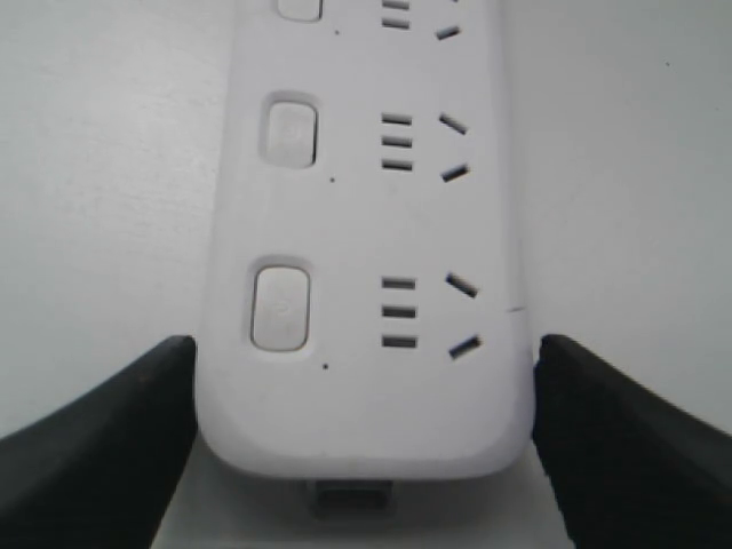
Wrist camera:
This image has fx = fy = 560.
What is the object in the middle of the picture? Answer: It is a white power strip.
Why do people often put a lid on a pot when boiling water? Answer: A lid keeps the heat in, so the water boils faster.
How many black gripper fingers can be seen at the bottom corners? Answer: Two fingers
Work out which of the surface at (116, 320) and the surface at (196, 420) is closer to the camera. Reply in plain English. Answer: Should be the surface at (196, 420).
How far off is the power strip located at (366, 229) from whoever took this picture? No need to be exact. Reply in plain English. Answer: About 0.12 m from the camera.
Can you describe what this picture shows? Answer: A white power strip with switches and sockets lies on a pale surface, between the two dark fingers of a gripper.
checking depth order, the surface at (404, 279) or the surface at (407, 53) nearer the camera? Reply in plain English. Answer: The surface at (404, 279) is the nearer one.
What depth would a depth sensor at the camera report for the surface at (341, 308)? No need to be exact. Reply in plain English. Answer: The surface at (341, 308) sits about 0.12 m away.
